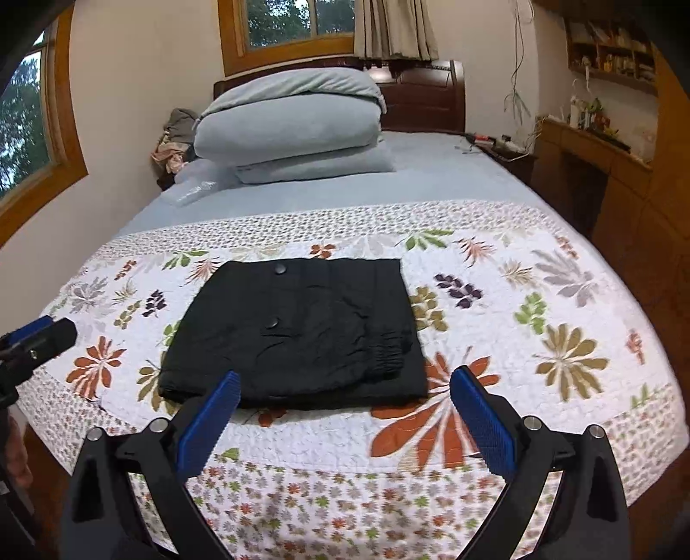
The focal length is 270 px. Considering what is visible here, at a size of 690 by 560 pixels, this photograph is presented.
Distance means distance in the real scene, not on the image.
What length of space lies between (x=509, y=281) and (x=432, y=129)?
1.583 metres

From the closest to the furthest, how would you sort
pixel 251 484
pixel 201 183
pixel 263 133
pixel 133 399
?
pixel 251 484 < pixel 133 399 < pixel 263 133 < pixel 201 183

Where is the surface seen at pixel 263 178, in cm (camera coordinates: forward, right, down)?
(92.4, -31.5, -44.8)

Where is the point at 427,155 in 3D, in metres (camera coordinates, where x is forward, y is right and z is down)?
(1.053, 0.377, -0.634)

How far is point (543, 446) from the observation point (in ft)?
0.173

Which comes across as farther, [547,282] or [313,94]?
[313,94]

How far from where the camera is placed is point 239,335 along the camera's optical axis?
30.0cm

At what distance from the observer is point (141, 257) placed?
62.6 centimetres

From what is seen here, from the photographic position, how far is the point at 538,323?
0.328m

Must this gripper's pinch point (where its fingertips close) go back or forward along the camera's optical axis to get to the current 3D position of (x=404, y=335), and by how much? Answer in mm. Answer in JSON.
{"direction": "forward", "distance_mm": 158}

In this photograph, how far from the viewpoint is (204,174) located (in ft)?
3.185

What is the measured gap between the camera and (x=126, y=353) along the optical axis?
360 mm

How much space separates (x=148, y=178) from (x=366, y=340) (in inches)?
84.69

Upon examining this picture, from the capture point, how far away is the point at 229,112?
74.5cm

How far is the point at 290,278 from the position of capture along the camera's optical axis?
35.2cm

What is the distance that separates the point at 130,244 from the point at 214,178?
45.2cm

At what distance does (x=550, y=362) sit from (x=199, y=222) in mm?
954

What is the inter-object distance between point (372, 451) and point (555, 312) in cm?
35.5

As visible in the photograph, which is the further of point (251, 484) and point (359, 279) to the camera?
point (359, 279)

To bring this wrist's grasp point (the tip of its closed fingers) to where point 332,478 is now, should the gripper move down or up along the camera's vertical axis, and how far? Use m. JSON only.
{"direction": "down", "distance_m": 0.156}

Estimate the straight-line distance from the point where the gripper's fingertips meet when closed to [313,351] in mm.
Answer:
158

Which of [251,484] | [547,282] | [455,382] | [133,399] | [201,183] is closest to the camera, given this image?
[455,382]

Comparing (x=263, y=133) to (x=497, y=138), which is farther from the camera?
(x=497, y=138)

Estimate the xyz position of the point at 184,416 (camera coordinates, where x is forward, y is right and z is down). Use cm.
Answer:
(7.3, -5.6, 4.3)

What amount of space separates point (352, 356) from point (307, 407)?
3.48 inches

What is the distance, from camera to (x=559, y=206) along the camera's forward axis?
1418 mm

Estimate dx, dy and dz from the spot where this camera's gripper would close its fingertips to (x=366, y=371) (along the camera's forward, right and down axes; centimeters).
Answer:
(12.8, 2.1, 4.1)
